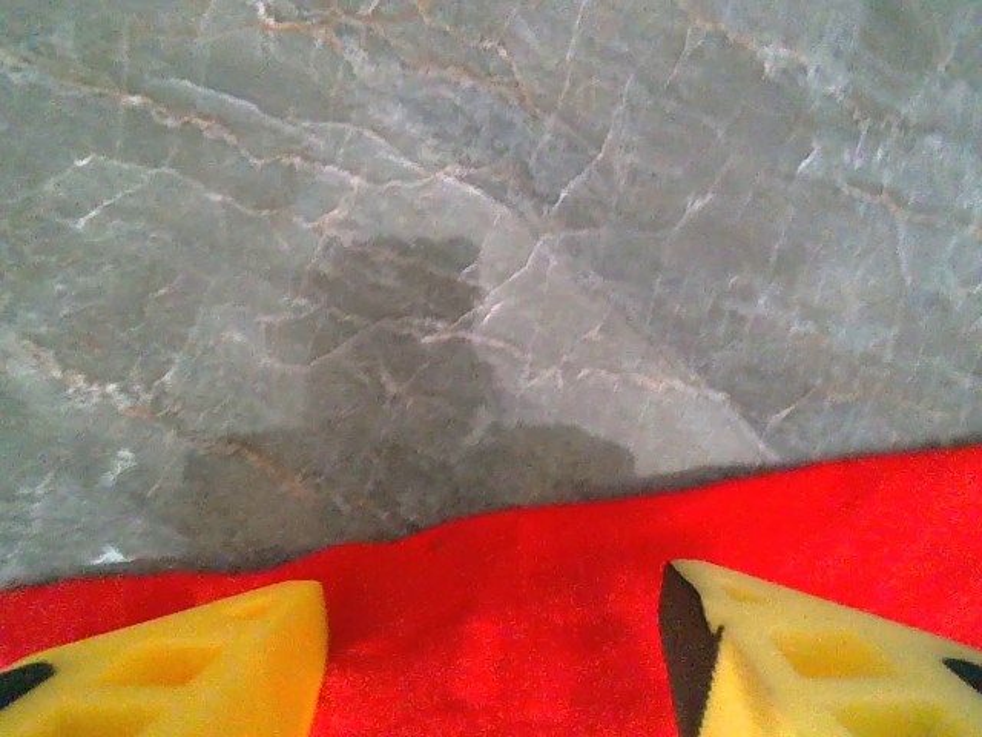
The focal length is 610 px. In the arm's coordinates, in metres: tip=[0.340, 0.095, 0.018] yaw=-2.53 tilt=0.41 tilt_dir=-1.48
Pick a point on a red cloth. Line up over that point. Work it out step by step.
Red cloth: pixel (510, 622)
Going straight down, the gripper lands at: (483, 577)
Error right in the image ~ 0.004 m
Error up in the image ~ -0.008 m
Image right, in the arm's axes = (cos(yaw), sin(yaw)) = (cos(-2.53), sin(-2.53)) = (-0.819, -0.574)
Image up, in the arm's axes = (-sin(yaw), cos(yaw)) = (0.574, -0.819)
Move = error right * image right + error up * image up = 0.004 * (-0.819, -0.574) + (-0.008) * (0.574, -0.819) = (-0.008, 0.004) m
Goal = tip + move = (0.340, 0.095) + (-0.008, 0.004) = (0.332, 0.099) m
Length of the move = sqrt((-0.008)**2 + 0.004**2) = 0.009 m
Lined up before the move (within 0.02 m)? 0.009 < 0.02, so yes
